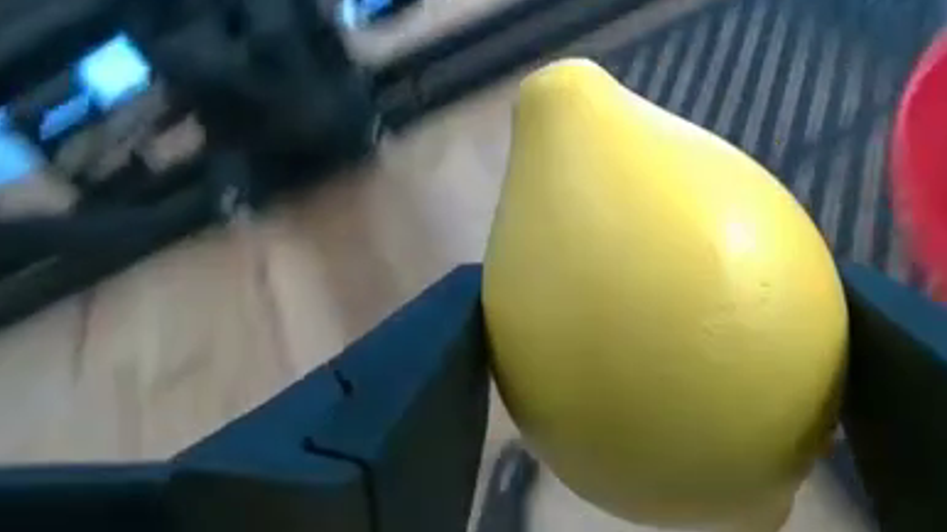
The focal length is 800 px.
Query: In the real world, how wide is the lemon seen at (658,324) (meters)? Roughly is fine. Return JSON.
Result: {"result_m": 0.04}
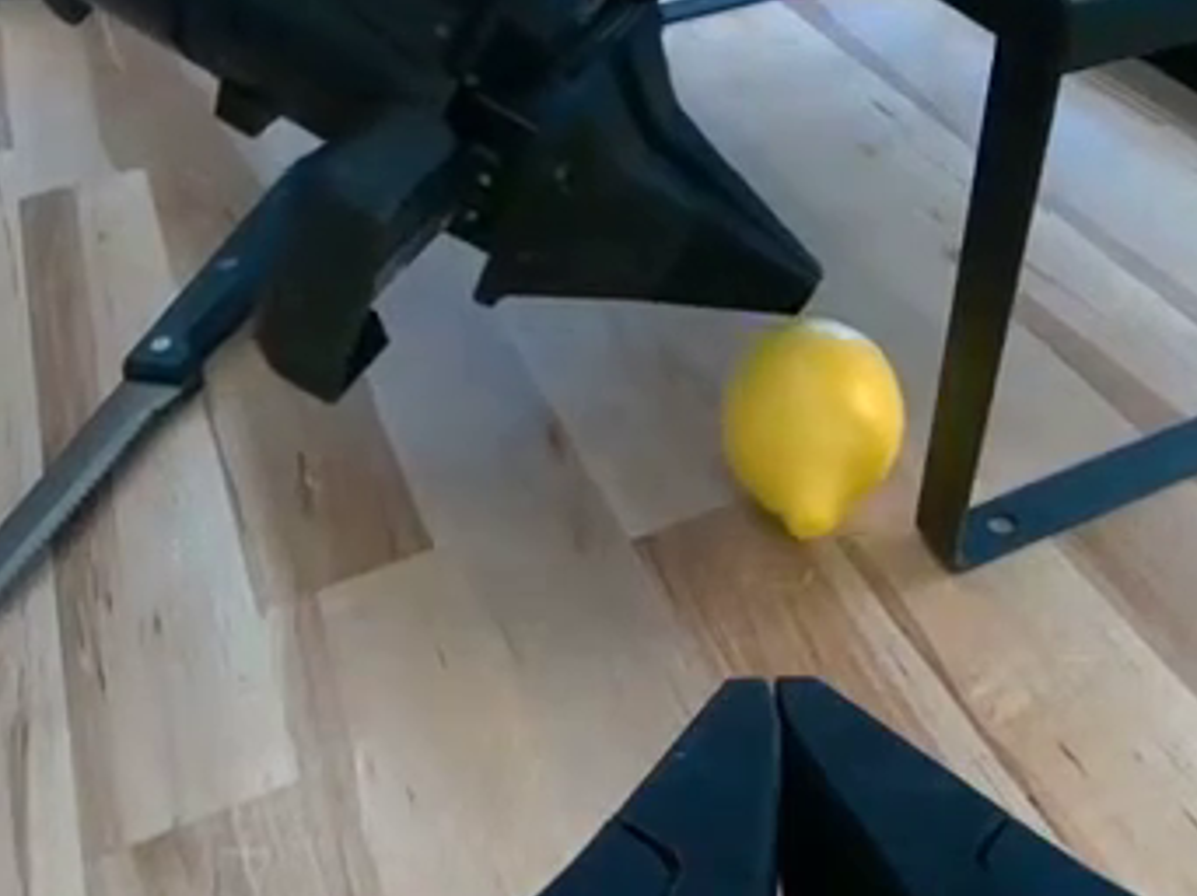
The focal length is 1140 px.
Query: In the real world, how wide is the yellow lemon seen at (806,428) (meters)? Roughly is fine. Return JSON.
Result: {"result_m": 0.05}
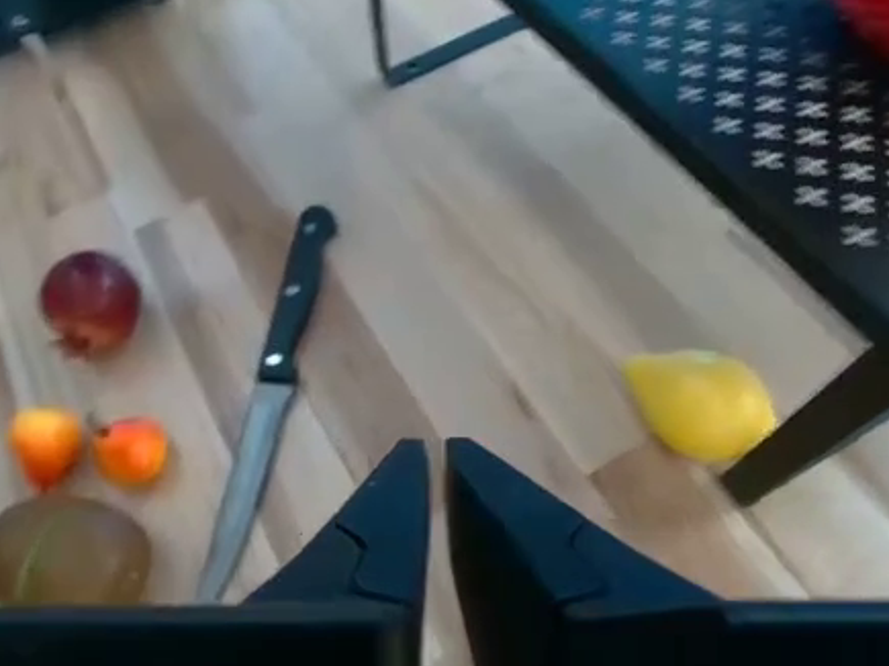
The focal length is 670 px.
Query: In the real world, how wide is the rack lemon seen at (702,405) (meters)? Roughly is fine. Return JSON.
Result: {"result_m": 0.05}
